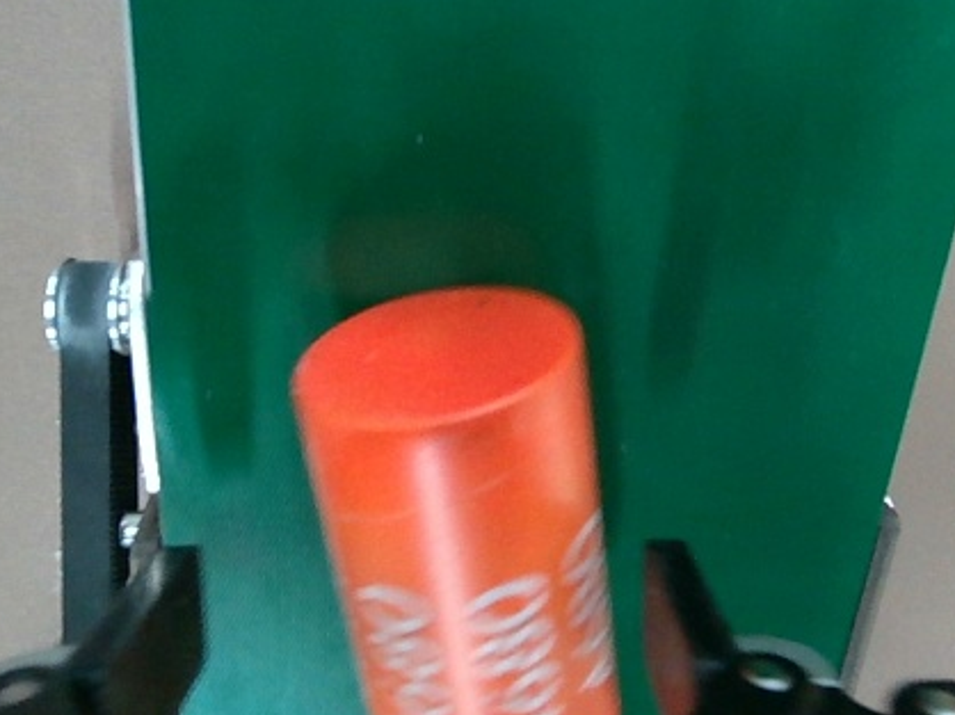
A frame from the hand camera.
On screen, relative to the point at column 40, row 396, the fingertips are lower.
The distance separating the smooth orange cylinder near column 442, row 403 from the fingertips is 54 millimeters.
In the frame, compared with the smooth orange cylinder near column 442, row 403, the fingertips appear lower.
